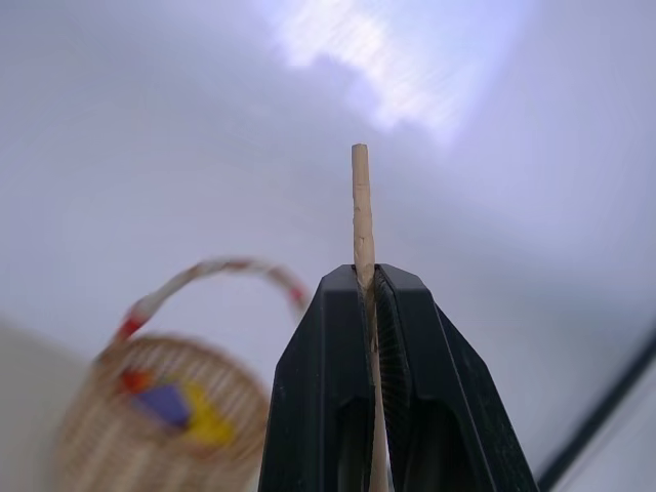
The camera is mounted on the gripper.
- Which lies at the greater depth: point (589,465) or point (202,380)? Tell me briefly.
- That would be point (589,465).
- Point (256,403) — depth? Tell me briefly.
- About 45.7 centimetres.
- Say the depth of point (602,424). Tell me briefly.
- Around 83.5 centimetres.
- How far back from the lens is point (481,382)? Tell me briefly.
- Roughly 6.4 centimetres.
